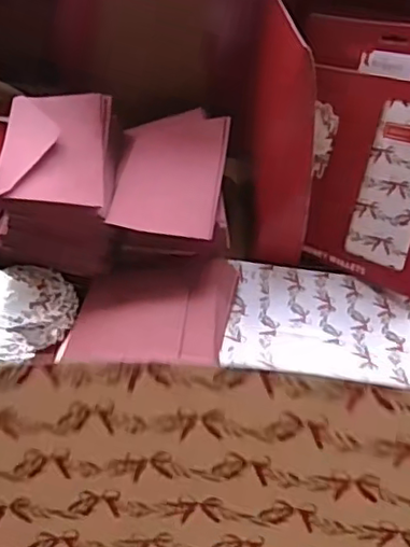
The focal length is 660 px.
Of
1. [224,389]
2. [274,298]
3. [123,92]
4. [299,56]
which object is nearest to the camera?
[224,389]

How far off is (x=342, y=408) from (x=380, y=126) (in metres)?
0.397

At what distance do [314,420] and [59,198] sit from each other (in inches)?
14.00

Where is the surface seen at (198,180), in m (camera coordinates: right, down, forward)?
(-0.006, -0.087, 0.613)

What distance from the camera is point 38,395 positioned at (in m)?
0.274

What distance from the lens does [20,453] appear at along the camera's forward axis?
11.45 inches

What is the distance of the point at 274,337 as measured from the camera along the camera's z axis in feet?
1.841

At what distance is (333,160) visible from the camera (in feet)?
2.091

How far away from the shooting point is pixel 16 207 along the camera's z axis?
55.9cm

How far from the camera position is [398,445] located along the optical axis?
275 mm

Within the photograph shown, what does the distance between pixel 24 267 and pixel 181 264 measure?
14.3cm

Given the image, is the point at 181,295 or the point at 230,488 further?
the point at 181,295

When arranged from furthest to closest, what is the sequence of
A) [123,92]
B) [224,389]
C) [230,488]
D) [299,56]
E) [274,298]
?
1. [123,92]
2. [274,298]
3. [299,56]
4. [230,488]
5. [224,389]

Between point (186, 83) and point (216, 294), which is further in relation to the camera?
point (186, 83)

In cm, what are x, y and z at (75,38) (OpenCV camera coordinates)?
(-14.9, -27.1, 73.2)

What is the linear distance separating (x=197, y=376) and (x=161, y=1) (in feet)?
1.973

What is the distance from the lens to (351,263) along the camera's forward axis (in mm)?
630

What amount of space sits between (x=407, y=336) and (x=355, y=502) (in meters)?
0.301

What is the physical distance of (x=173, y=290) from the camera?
1.921 feet

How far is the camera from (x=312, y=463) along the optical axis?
0.950 ft

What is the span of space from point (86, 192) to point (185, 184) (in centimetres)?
9.3

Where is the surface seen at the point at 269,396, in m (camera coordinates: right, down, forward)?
(0.025, 0.048, 0.270)
